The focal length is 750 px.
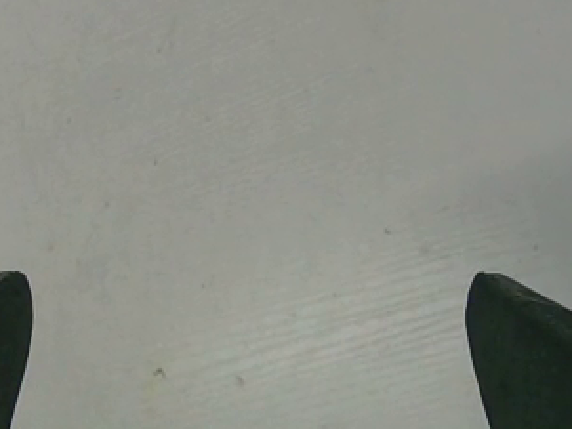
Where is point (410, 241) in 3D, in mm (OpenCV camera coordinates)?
(58, 12, 352)

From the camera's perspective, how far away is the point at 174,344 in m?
0.387

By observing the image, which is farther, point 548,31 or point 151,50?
point 151,50

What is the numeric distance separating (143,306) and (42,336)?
0.222 feet

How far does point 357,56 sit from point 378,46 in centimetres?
1.2

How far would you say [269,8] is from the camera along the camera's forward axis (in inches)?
16.20

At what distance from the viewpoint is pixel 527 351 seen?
0.387ft

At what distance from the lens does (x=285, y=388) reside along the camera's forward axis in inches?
14.14

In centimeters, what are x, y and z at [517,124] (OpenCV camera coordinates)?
(10.6, -4.1, 34.5)

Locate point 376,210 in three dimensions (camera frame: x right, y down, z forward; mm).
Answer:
(43, -2, 362)

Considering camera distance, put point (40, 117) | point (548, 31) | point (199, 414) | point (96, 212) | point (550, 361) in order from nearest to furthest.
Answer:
point (550, 361) → point (548, 31) → point (199, 414) → point (96, 212) → point (40, 117)

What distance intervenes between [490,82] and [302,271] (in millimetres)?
127

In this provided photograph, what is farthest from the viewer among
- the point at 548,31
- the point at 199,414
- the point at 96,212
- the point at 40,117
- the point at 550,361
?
the point at 40,117

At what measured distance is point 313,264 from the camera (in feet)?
1.206

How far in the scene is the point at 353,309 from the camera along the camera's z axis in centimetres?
35.5

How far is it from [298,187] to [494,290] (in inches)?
9.82

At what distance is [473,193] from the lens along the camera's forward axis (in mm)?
346

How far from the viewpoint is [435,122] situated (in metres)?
0.360

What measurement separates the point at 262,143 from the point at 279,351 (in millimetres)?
108

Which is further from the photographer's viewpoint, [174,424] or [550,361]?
[174,424]

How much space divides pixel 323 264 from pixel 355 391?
0.203ft

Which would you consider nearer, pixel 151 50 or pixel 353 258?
pixel 353 258

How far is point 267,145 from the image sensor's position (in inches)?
15.42
